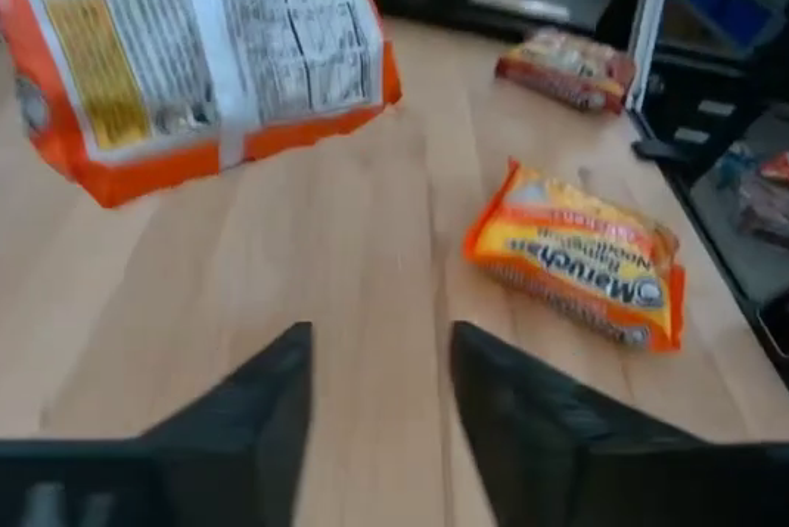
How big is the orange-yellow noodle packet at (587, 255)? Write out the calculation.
True size ≈ 13.3 cm
Endpoints: (489, 205), (682, 305)
Apparent size = √((682 − 489)² + (305 − 205)²) = 217 px
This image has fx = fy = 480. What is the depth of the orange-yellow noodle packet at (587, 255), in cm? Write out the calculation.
Depth = focal length × true size ÷ apparent size = 480 × 13.3 ÷ 217 = 29.4 cm
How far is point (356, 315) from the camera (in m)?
0.28
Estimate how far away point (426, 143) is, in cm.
41.2
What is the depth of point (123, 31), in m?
0.15
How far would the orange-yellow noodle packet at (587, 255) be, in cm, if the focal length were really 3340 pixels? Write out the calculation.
Depth = focal length × true size ÷ apparent size = 3340 × 13.3 ÷ 217 = 204.7 cm
